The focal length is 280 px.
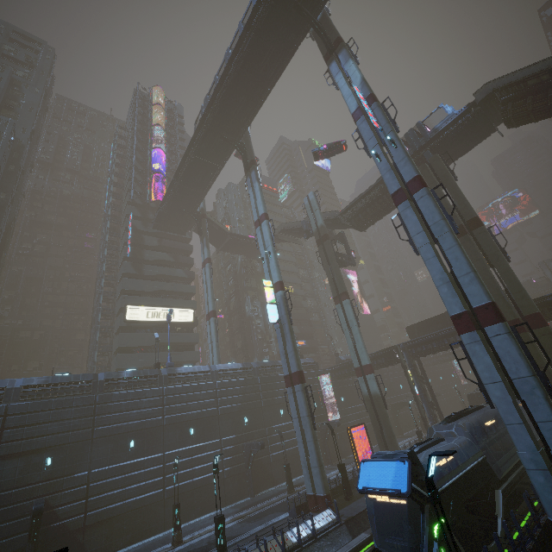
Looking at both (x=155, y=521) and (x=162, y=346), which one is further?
(x=162, y=346)

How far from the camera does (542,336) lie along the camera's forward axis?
19938 millimetres

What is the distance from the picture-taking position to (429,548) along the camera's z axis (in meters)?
9.91

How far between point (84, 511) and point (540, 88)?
5124 cm

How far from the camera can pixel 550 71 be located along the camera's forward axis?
74.3ft

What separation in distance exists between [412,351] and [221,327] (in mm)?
41650

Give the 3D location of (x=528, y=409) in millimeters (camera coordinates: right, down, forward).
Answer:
(11783, 6224, 12891)

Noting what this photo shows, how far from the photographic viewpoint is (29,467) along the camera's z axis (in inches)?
839

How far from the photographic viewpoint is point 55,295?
61625 millimetres

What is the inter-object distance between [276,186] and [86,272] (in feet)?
176

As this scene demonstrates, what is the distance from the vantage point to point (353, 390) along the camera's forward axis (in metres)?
45.9

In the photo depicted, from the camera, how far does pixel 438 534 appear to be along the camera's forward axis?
1016 centimetres

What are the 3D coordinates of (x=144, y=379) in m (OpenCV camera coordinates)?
(-13.75, 10.87, 28.86)

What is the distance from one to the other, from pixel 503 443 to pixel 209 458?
25547mm

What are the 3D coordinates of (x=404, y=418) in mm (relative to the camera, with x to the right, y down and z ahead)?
(23290, 25956, 50188)

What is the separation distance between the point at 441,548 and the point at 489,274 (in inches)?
794

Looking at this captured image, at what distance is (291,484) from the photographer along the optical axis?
2752cm

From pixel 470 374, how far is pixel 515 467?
2863 inches

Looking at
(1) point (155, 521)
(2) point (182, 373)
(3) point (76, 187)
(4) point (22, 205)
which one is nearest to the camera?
(1) point (155, 521)

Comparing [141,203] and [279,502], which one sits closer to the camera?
[279,502]

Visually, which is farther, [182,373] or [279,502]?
[182,373]

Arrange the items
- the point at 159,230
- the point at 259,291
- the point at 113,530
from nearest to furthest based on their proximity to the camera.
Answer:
the point at 113,530 → the point at 159,230 → the point at 259,291

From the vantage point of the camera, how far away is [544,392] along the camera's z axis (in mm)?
12203
